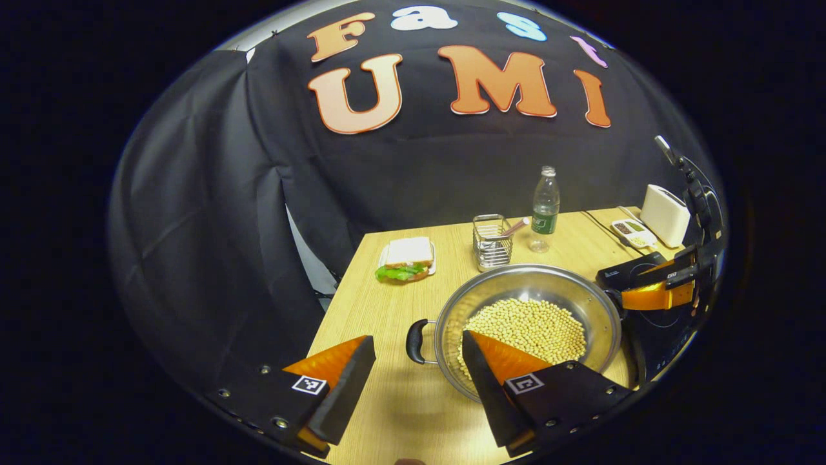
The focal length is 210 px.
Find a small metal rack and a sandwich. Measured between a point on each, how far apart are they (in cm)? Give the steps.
Small metal rack: at (492, 244), depth ≈ 41.8 cm
Sandwich: at (408, 262), depth ≈ 43.6 cm
Gap across the image ≈ 18.3 cm
Depth gap = 43.6 - 41.8 = 1.8 cm
Distance = sqrt(gap across the image^2 + depth gap^2) = sqrt(18.3^2 + 1.8^2) = 18.4 cm
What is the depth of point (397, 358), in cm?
28.3
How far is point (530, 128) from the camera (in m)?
0.499
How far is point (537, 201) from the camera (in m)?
0.405
